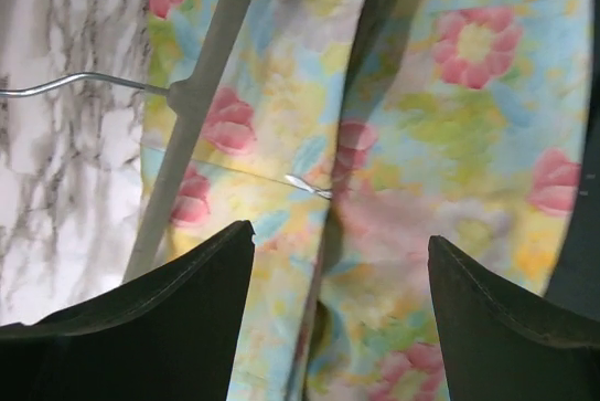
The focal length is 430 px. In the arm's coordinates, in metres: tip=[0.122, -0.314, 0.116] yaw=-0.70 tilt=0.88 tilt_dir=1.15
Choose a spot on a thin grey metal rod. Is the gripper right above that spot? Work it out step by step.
Thin grey metal rod: pixel (14, 93)
Spot straight below the gripper: (387, 224)
Error right in the picture ≈ -0.305 m
Error up in the picture ≈ 0.089 m
Picture right, in the arm's axes = (cos(yaw), sin(yaw)) = (cos(-0.70), sin(-0.70)) = (0.765, -0.644)
Picture up, in the arm's axes = (-sin(yaw), cos(yaw)) = (0.644, 0.765)
Move = error right × picture right + error up × picture up = -0.305 × (0.765, -0.644) + 0.089 × (0.644, 0.765) = (-0.176, 0.265) m
Target = tip + move = (0.122, -0.314) + (-0.176, 0.265) = (-0.054, -0.049) m
Distance to move = √((-0.176)² + 0.265²) = 0.318 m
Lined up (within 0.02 m)? 0.318 ≥ 0.02, so no
